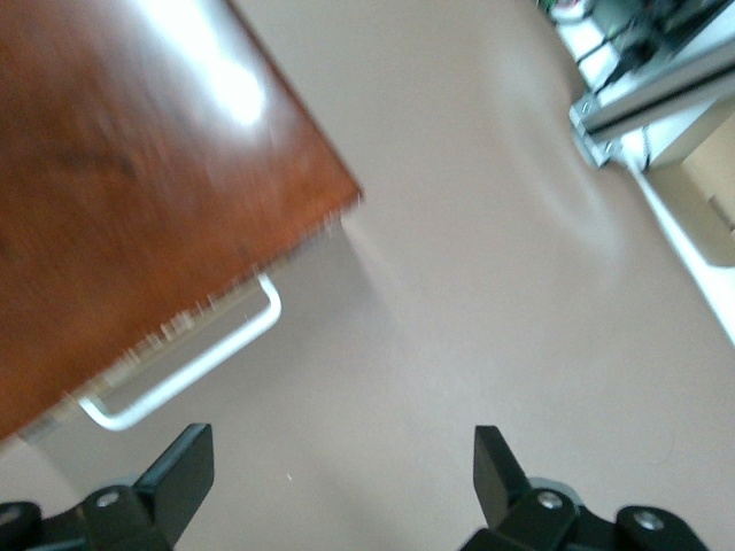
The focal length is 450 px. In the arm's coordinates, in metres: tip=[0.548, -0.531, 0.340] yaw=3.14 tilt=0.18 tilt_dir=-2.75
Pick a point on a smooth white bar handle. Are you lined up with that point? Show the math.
Smooth white bar handle: at (246, 333)
Where the gripper would land: (312, 330)
Gap right in the image ≈ -0.074 m
Gap up in the image ≈ -0.001 m
Image right, in the arm's axes = (cos(yaw), sin(yaw)) = (cos(3.14), sin(3.14)) = (-1.000, 0.002)
Image up, in the arm's axes = (-sin(yaw), cos(yaw)) = (-0.002, -1.000)
Move = gap right × image right + gap up × image up = -0.074 × (-1.000, 0.002) + (-0.001) × (-0.002, -1.000) = (0.074, 0.001) m
Target = tip + move = (0.548, -0.531) + (0.074, 0.001) = (0.622, -0.530) m
Distance to move = √(0.074² + 0.001²) = 0.074 m
Lined up (within 0.02 m)? 0.074 ≥ 0.02, so no
